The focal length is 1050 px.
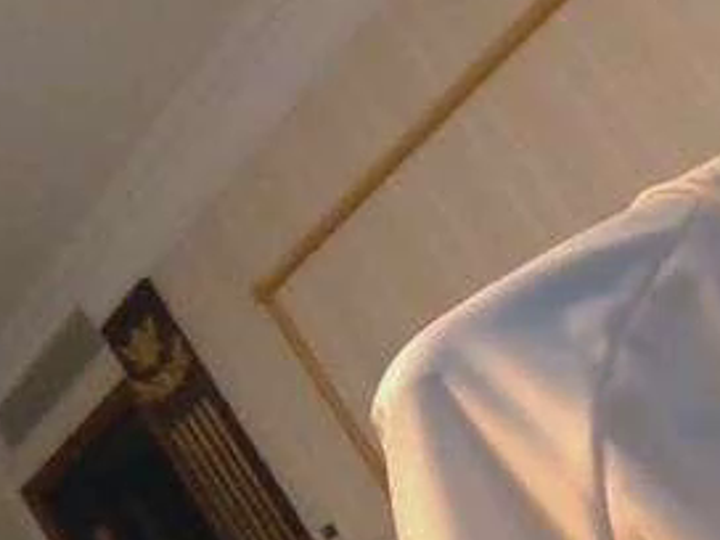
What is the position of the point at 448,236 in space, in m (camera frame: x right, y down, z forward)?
(0.222, -0.081, 2.582)

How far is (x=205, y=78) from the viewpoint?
293.8 cm

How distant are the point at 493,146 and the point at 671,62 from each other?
19.10 inches

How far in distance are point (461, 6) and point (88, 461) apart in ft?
7.05

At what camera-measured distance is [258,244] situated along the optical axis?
3.00 metres

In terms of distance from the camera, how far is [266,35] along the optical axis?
2.81 metres

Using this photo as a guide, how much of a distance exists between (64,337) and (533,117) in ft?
6.37

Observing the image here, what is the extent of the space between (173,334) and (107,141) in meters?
0.61

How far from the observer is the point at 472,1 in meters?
2.43

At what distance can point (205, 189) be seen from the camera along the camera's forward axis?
3098mm

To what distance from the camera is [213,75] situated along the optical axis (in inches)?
115.24

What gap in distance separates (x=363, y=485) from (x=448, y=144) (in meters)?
1.00

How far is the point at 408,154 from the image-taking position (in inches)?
103.07

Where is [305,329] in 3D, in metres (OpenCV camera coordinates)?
(-0.140, 0.166, 2.952)

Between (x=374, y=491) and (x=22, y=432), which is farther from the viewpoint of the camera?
(x=22, y=432)

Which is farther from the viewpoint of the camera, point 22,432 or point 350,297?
point 22,432

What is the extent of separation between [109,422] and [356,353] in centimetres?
113.1

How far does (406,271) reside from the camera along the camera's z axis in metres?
2.69

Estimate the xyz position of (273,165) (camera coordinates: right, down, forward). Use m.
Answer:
(-0.218, -0.277, 2.913)

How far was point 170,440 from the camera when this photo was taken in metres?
3.39
